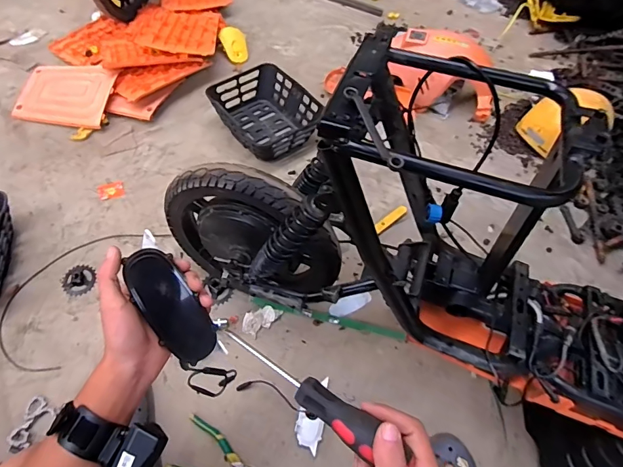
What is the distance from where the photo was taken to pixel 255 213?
2.452ft

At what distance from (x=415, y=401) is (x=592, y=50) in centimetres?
152.8

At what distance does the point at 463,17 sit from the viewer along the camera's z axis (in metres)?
1.820

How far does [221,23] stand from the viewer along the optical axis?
155.2 cm

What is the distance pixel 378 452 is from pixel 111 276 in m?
0.277

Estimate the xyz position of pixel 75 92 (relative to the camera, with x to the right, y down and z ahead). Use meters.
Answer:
(-0.806, -0.480, 1.271)

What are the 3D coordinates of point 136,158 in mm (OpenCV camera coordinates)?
(-559, -238, 1212)

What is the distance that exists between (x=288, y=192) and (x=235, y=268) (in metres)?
0.190

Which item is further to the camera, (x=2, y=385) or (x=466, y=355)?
(x=2, y=385)

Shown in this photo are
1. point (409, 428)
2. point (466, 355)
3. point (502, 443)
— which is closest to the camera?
point (409, 428)

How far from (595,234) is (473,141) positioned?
1.384 feet

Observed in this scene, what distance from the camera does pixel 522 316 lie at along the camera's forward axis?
0.727 metres

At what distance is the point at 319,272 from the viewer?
2.716 ft

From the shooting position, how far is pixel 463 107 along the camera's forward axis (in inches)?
56.91

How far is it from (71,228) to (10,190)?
0.256 m

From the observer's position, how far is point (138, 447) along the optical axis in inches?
13.49

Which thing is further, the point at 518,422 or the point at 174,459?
the point at 518,422

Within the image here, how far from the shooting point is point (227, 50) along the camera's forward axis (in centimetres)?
149.2

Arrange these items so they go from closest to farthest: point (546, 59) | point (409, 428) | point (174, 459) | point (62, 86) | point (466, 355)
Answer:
point (409, 428), point (466, 355), point (174, 459), point (62, 86), point (546, 59)

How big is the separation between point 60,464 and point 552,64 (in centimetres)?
193.5

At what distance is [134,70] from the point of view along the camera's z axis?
1343 millimetres

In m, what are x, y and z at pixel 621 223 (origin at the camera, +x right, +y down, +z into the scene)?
(0.810, -0.025, 1.213)

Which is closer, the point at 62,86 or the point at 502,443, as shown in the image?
the point at 502,443
